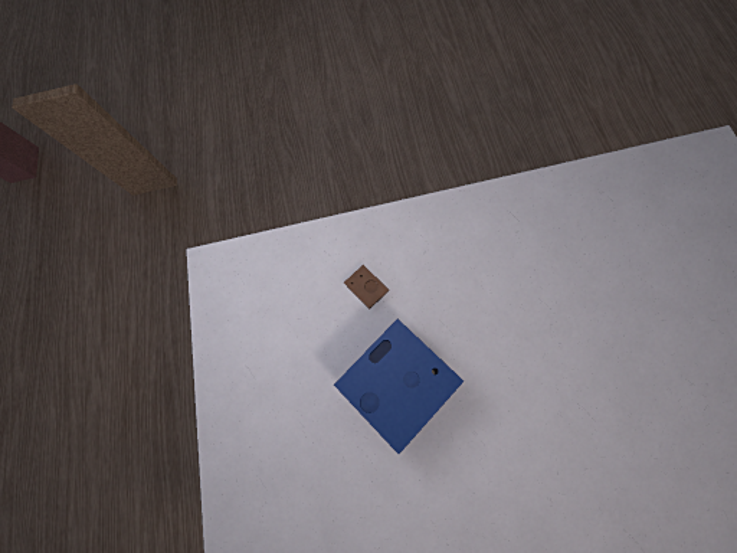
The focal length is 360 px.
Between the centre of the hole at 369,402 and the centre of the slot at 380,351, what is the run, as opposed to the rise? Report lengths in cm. 8
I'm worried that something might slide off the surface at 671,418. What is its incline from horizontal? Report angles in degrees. 0
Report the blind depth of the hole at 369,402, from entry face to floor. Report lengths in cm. 1
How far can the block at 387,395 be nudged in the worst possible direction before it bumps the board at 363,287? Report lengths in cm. 6
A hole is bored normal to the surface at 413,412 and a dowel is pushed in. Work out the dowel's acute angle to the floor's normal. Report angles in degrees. 0
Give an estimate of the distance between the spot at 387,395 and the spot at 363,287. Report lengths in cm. 20
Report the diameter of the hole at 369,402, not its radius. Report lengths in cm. 3
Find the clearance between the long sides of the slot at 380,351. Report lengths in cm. 2
